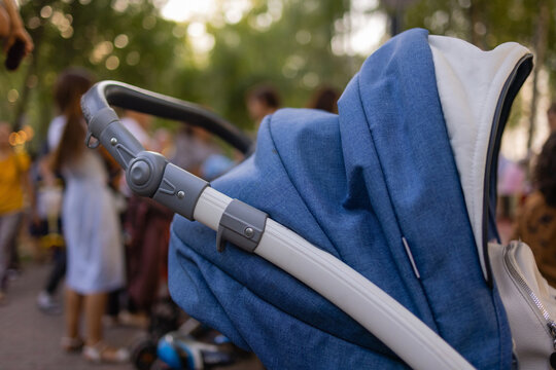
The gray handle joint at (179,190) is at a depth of 34 in.
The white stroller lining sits 33 in from the camera.
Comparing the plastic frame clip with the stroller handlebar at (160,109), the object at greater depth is the stroller handlebar.
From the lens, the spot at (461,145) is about 33 in away.
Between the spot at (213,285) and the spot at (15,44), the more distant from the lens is the spot at (15,44).
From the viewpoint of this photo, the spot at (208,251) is 36 in away.
